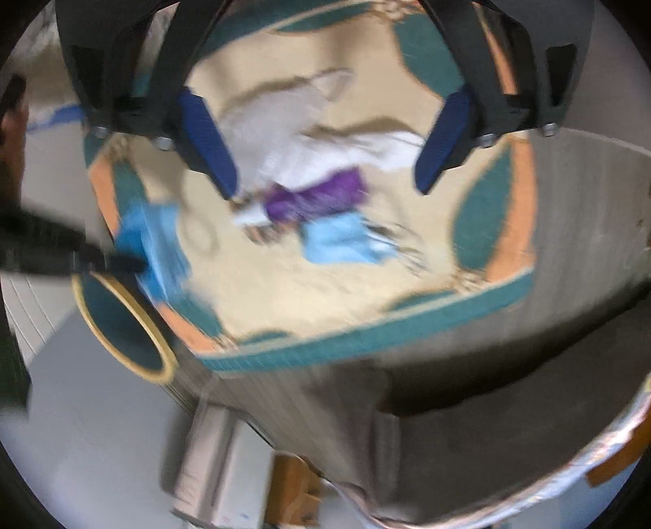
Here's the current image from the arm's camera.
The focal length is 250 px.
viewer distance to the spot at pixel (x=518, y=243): 22.2 centimeters
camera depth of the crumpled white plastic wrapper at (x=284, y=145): 17.9 centimeters
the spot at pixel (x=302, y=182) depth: 19.0 centimeters
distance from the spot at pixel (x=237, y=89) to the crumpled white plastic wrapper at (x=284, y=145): 8.3 centimeters
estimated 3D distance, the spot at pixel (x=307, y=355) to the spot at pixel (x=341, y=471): 176.2 centimeters
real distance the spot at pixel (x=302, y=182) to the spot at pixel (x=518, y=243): 24.3 centimeters
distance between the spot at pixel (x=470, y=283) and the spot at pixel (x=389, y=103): 20.8 centimeters
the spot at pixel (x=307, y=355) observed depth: 31.3 centimeters
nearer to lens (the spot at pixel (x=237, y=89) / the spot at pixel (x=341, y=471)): The spot at pixel (x=237, y=89)
